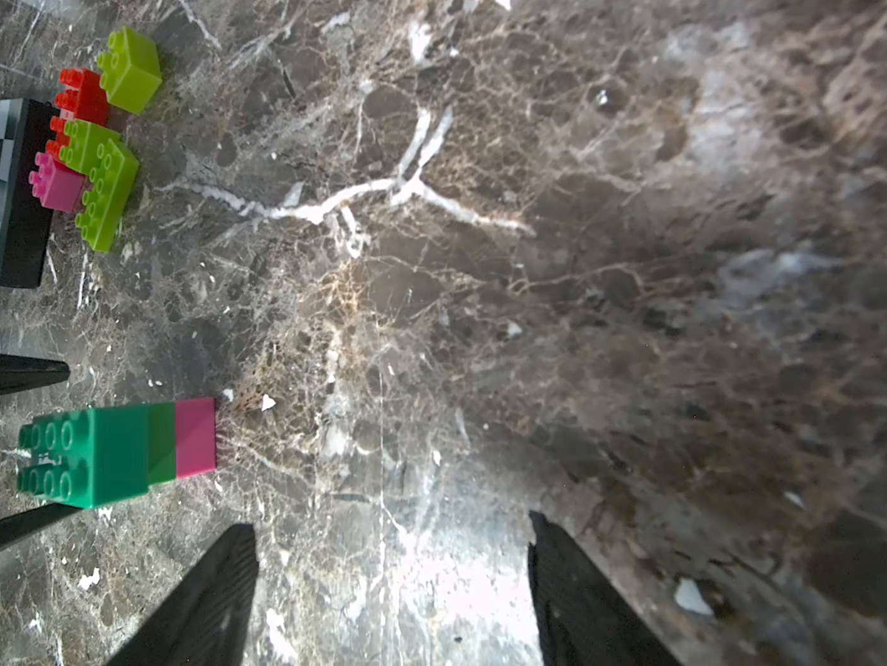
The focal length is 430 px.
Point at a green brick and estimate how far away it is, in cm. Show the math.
Location: (130, 81)
Edge pixels: (111, 104), (147, 37)
Size in pixels = sqrt((147 - 111)^2 + (104 - 37)^2) = 76 px
Actual size ≈ 4.5 cm
Distance = focal length * actual size / size in pixels = 430 * 4.5 / 76 = 25.5 cm
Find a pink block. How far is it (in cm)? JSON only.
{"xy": [197, 410], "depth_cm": 19.6}
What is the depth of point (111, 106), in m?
0.310
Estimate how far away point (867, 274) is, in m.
0.083
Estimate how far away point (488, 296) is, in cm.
12.8
